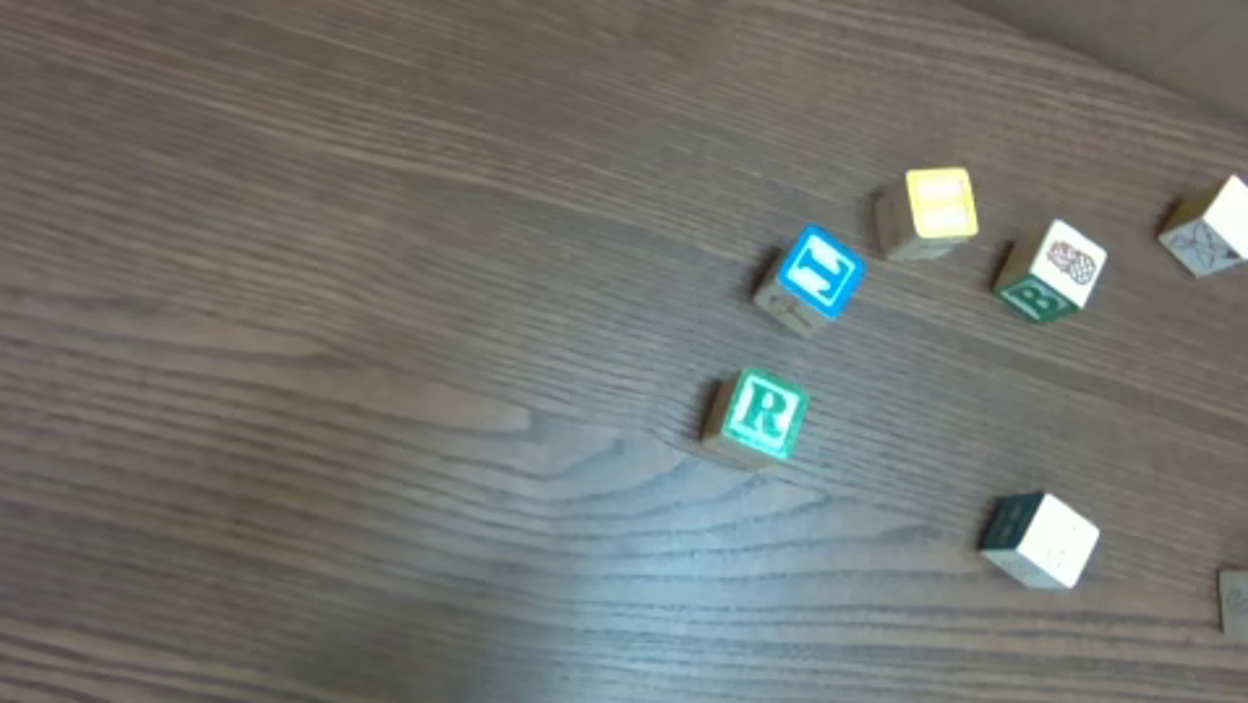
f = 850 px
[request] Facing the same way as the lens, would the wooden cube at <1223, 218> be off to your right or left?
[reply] right
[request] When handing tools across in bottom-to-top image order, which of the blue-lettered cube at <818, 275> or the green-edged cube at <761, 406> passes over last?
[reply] the blue-lettered cube
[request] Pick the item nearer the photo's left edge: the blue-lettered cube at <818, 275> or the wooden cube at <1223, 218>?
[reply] the blue-lettered cube
